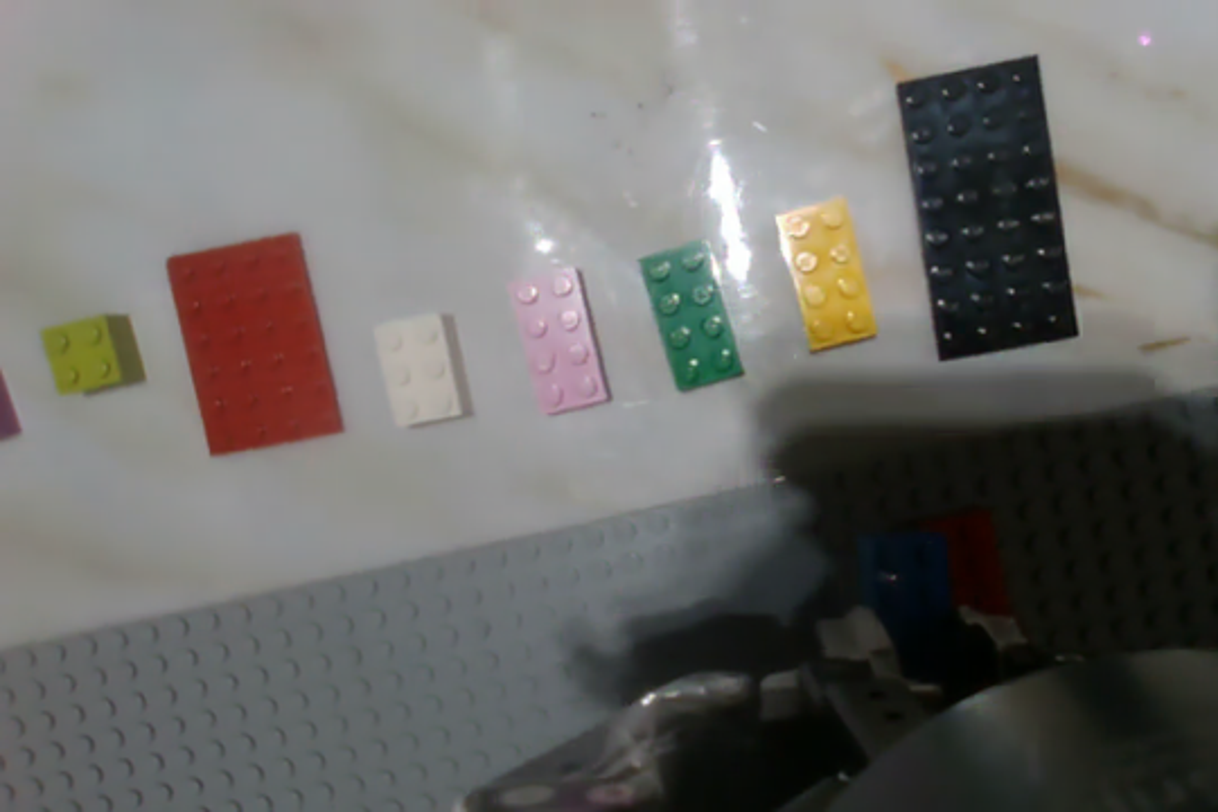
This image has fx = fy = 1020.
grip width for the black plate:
0.032 meters
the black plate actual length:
0.064 meters
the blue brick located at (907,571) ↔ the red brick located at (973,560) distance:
0.030 meters
